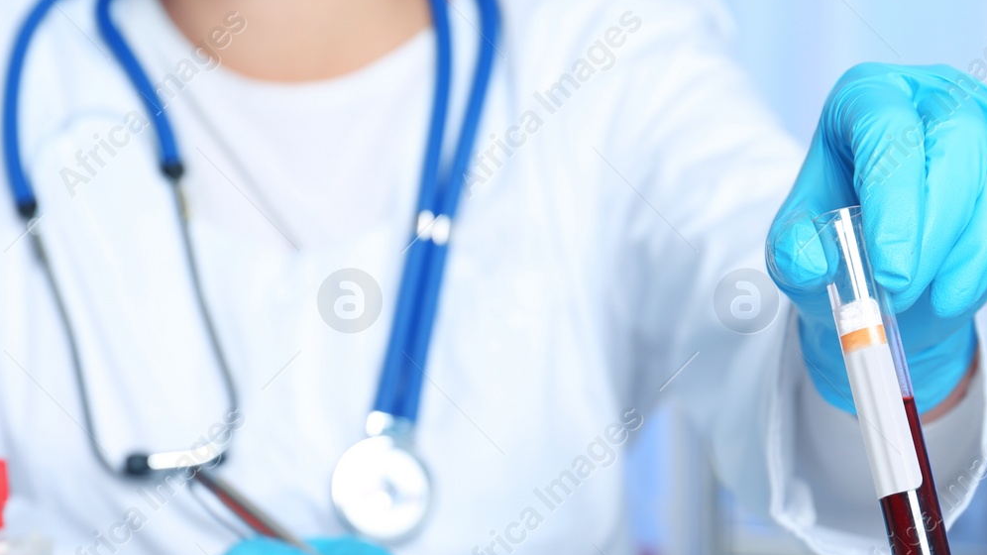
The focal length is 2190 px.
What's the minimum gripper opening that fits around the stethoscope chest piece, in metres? 0.046
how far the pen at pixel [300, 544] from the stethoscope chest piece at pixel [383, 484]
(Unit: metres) 0.134
